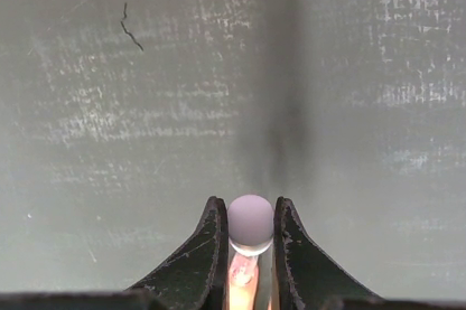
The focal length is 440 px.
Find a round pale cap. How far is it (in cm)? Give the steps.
Pixel: (251, 223)
Edges: (229, 224), (272, 224)
Apparent span = 272 - 229 = 43 px
Physical span ≈ 1.1 cm
Depth = focal length * physical span / apparent span = 440 * 1.1 / 43 = 11.3 cm
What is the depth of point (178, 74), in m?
0.159
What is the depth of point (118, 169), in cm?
17.9
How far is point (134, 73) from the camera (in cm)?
16.0
